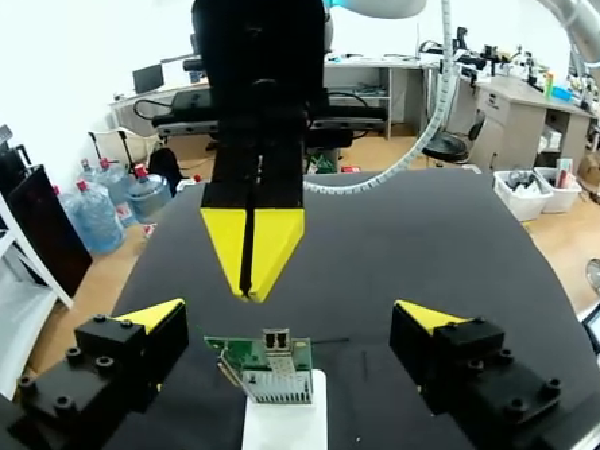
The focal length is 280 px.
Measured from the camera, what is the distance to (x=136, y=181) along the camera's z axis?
4.677 feet

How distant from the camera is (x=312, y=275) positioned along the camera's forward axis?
0.39m

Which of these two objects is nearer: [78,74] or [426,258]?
[426,258]

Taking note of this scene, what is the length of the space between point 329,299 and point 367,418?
16.2 centimetres

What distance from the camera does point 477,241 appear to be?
15.82 inches

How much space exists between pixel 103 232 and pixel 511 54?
12.634 feet

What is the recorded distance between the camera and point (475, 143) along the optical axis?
1.69 m

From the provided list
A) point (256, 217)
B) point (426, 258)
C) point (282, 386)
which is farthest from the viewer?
point (426, 258)

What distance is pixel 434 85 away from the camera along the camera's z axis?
2067 millimetres

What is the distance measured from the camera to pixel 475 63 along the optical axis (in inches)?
57.41

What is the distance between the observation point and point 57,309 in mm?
1152

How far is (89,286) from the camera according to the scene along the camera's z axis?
1309 mm

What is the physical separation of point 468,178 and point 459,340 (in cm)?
59.1

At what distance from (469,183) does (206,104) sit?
566 mm

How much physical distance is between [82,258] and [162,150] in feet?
3.09

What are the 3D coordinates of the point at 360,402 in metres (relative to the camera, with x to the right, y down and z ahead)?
(0.064, 0.185, 0.248)

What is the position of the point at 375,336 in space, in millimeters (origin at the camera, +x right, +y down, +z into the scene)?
(89, 132, 308)

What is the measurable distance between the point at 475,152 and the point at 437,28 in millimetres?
1441

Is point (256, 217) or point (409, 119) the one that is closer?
point (256, 217)

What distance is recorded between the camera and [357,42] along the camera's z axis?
223.8 centimetres

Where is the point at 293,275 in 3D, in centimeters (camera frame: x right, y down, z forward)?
(-0.9, 7.0, 39.0)

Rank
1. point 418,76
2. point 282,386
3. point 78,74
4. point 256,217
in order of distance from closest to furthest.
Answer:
point 256,217 < point 282,386 < point 78,74 < point 418,76

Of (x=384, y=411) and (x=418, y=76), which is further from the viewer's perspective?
(x=418, y=76)
